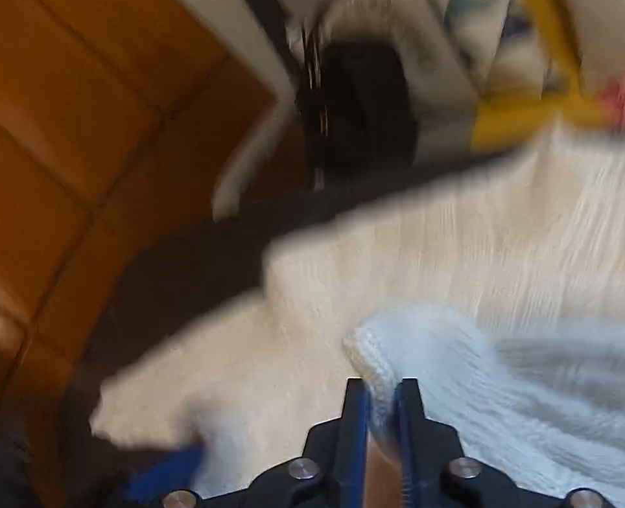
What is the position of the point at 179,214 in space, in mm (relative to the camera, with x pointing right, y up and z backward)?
(-421, 126, -1215)

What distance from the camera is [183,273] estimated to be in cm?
50.3

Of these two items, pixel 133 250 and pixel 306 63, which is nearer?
pixel 306 63

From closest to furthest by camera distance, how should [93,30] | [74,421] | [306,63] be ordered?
[74,421], [306,63], [93,30]

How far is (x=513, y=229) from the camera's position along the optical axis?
0.527 ft

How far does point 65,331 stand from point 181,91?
82.1 centimetres

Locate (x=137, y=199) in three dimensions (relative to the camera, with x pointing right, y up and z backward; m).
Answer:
(-0.534, 0.168, -1.124)

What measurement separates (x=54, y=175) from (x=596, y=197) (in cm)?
120.3

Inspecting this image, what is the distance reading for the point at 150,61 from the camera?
1.12 metres

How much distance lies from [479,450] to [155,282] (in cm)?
56.4

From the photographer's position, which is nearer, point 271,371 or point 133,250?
point 271,371

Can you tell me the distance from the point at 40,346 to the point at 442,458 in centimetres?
117.7

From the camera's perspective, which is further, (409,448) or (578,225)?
(578,225)

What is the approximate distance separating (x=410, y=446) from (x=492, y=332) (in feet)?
0.26

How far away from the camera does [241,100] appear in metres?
1.36

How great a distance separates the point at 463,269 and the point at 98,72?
4.122ft

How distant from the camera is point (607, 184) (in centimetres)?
13.4

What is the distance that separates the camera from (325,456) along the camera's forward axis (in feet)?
0.27

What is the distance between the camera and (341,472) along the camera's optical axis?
76 mm

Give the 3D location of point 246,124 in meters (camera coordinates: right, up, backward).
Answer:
(-0.247, 0.461, -1.371)

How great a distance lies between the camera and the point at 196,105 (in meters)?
1.25

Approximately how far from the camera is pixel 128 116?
109.2 centimetres

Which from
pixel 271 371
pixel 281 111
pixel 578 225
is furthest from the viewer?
pixel 281 111
